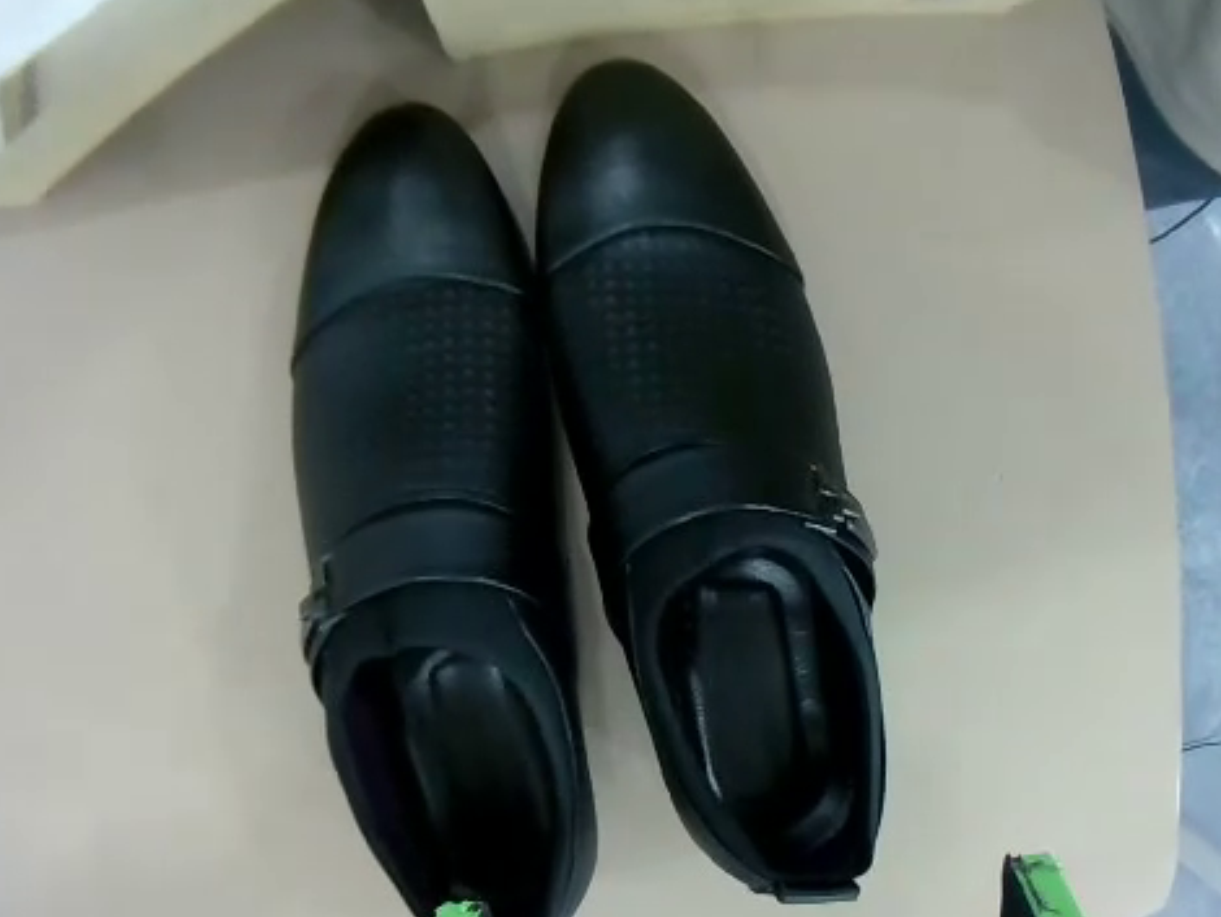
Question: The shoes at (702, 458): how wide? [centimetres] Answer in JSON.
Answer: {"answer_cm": 7.8}

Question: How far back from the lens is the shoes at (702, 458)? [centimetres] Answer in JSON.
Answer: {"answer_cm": 24.6}

